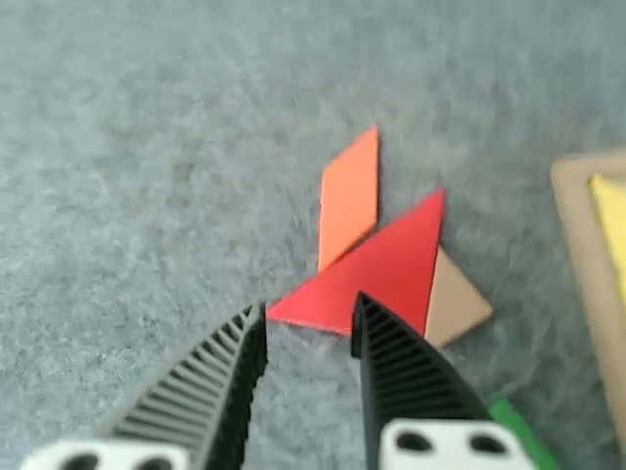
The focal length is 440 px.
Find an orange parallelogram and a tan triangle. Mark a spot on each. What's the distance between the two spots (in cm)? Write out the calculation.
Orange parallelogram: at (349, 199), depth ≈ 18.7 cm
Tan triangle: at (455, 305), depth ≈ 17.1 cm
Difference in the image plane ≈ 5.8 cm
Depth difference = 18.7 - 17.1 = 1.6 cm
Straight-line distance = √(difference in the image plane² + depth difference²) = √(5.8² + 1.6²) = 6.0 cm
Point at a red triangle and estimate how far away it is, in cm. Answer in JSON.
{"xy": [386, 269], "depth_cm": 17.9}
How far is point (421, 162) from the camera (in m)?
0.18
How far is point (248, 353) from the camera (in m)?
0.10
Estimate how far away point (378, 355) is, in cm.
10.0
